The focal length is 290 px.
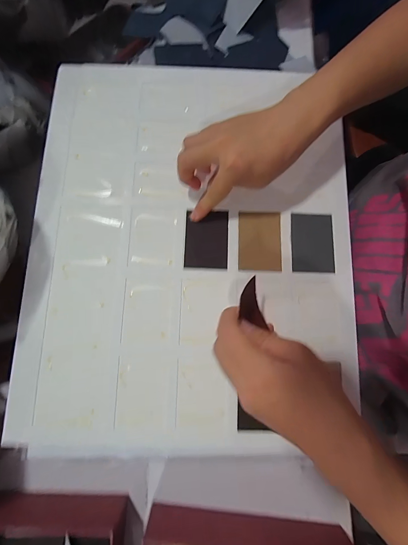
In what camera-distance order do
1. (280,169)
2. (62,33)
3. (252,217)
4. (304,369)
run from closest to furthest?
(304,369)
(280,169)
(252,217)
(62,33)

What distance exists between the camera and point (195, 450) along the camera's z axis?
0.293m

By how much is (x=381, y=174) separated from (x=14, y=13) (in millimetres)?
485

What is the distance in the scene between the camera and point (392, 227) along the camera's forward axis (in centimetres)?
30.6

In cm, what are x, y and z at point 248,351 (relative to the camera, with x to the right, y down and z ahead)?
(3.3, 5.7, 21.5)

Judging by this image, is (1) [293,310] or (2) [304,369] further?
(1) [293,310]

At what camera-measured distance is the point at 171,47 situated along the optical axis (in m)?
0.361

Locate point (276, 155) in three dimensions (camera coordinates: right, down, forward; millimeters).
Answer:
(65, -106, 251)

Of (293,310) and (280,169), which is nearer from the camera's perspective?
(280,169)

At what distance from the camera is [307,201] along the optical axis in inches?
12.68

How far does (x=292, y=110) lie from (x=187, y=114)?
13.7cm

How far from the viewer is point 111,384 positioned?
298 mm

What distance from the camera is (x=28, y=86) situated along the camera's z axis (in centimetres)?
34.9

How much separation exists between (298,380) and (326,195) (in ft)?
0.705

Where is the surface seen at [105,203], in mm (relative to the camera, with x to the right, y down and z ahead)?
(-111, -78, 321)

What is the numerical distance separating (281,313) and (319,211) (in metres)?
0.123

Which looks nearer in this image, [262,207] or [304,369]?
[304,369]

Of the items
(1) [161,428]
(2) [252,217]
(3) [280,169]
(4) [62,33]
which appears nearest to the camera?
(3) [280,169]

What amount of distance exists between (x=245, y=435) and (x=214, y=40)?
47.9cm

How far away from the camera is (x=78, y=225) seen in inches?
12.45

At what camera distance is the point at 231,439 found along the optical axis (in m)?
0.294

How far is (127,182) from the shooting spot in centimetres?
32.6
